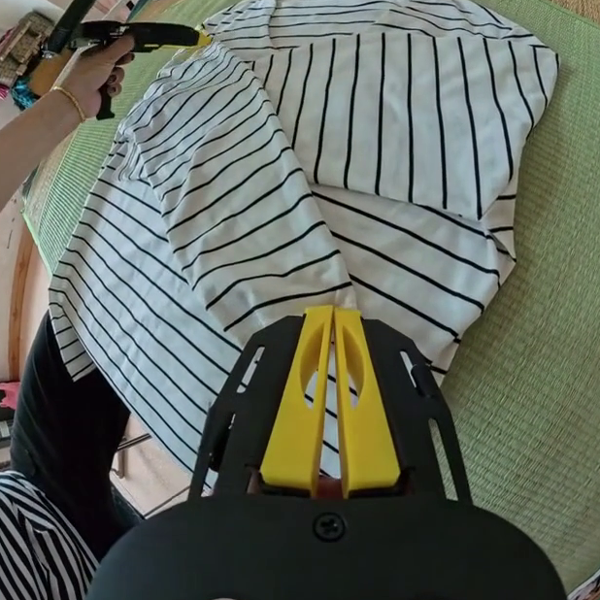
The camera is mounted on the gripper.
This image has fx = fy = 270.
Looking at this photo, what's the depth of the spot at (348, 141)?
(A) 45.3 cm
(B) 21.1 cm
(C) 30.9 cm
B
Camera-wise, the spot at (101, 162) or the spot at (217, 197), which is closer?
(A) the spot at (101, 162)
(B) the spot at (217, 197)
B
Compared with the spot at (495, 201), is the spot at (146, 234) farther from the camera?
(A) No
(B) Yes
B
